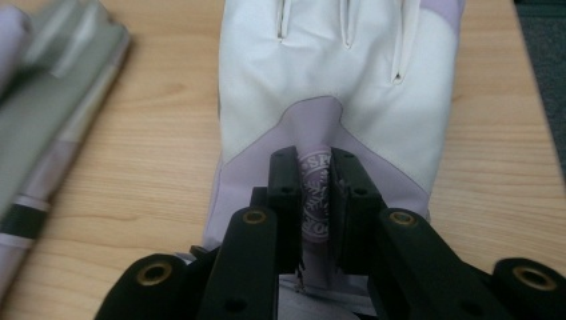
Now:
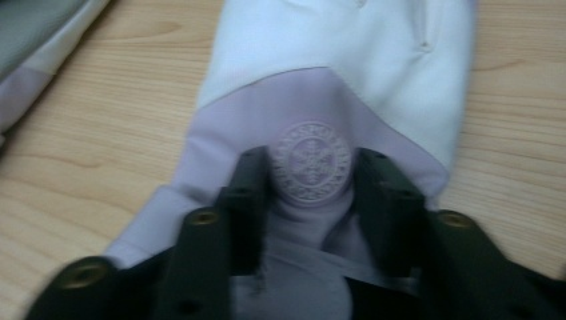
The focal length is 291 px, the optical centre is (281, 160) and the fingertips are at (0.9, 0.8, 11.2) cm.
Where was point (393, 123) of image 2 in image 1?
[374, 147]
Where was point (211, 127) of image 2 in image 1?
[242, 172]
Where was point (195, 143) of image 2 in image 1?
[227, 189]
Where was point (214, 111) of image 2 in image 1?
[245, 156]
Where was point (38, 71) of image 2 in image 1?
[69, 142]
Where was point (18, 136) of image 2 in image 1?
[58, 200]
